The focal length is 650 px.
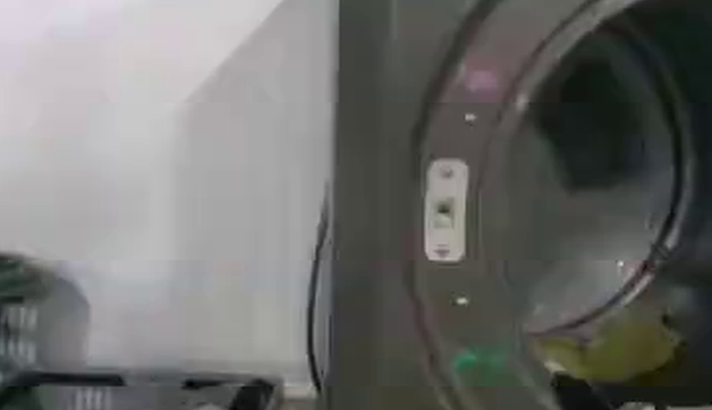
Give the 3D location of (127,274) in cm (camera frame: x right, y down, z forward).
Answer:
(-2.5, 0.8, 7.3)

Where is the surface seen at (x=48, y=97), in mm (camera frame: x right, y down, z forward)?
(-33, -12, 71)

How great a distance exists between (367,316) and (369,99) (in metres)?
0.011

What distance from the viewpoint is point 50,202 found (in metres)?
0.072

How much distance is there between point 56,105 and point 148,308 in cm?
2.4

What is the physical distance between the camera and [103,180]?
72mm

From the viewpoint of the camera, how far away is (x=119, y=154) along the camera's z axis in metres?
0.072

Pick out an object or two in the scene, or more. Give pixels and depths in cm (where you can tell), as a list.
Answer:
- clothes (618, 347)
- dryer (381, 174): 3.3 cm

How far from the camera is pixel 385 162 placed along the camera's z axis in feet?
0.109

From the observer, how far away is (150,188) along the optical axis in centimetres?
7.2

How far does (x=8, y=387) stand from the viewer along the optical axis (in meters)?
0.061

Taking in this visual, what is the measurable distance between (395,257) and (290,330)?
4.2cm

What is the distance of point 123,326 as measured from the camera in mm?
74

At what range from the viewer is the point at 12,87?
0.071 m

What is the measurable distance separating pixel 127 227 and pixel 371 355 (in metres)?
0.046
